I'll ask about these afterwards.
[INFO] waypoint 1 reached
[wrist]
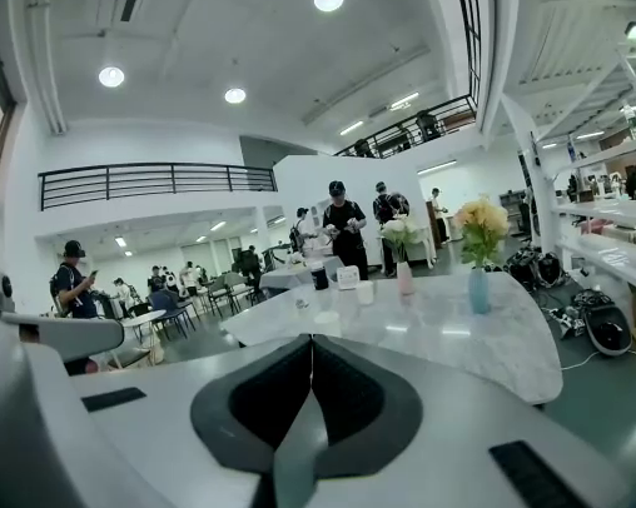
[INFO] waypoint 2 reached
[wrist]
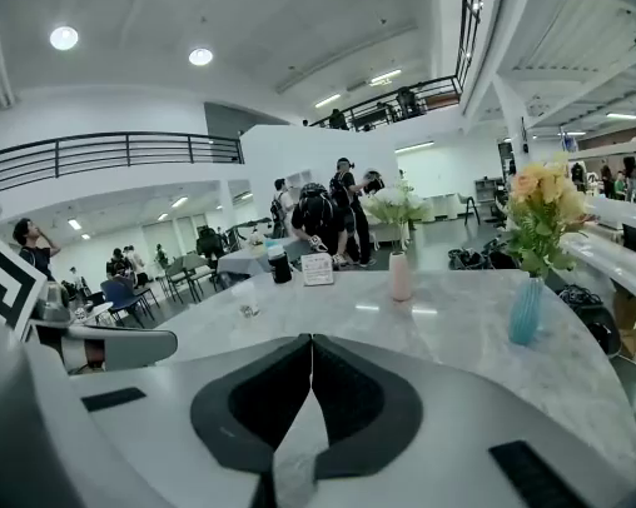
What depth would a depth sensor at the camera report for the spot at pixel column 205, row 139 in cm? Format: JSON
{"value_cm": 402}

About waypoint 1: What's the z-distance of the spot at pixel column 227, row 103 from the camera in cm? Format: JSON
{"value_cm": 444}

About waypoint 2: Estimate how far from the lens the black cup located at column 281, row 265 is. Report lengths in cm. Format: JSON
{"value_cm": 79}

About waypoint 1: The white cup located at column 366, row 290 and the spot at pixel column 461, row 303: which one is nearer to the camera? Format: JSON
{"value": "spot at pixel column 461, row 303"}

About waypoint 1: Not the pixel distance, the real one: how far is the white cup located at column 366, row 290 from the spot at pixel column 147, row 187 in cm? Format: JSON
{"value_cm": 486}

